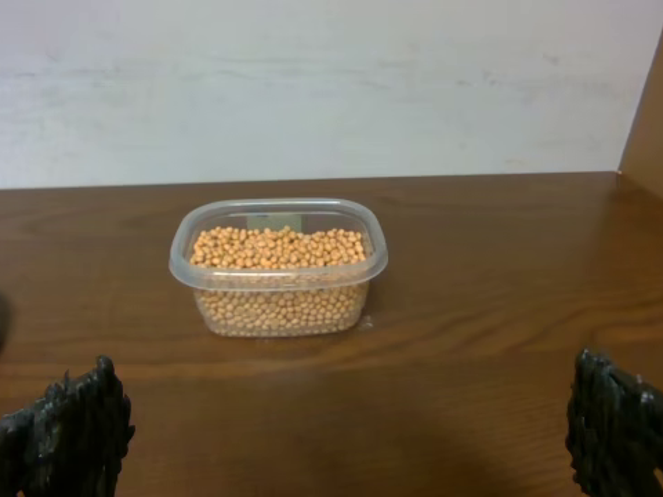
nearer of the spot at (308, 280) and the spot at (57, 309)	The spot at (308, 280).
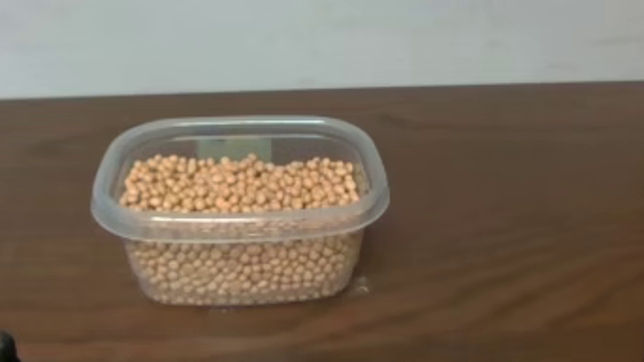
nearer of the spot at (226, 313) and the spot at (586, 172)	The spot at (226, 313).
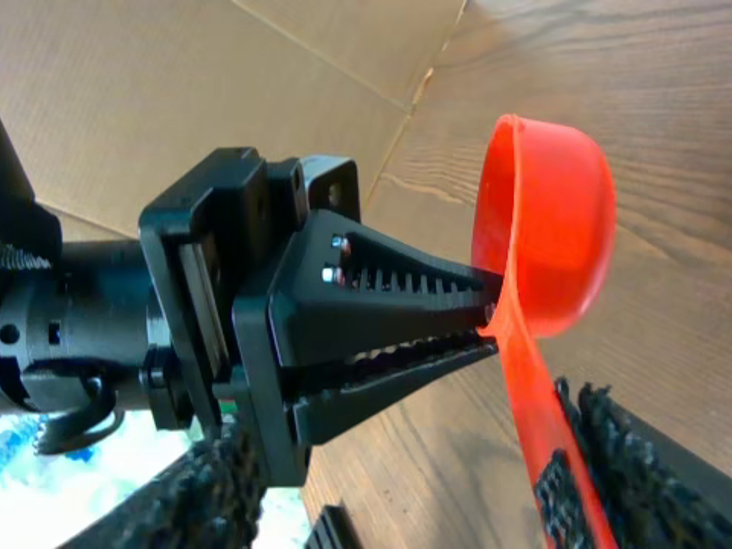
nearer of the spot at (697, 31) and the spot at (86, 505)	The spot at (697, 31).
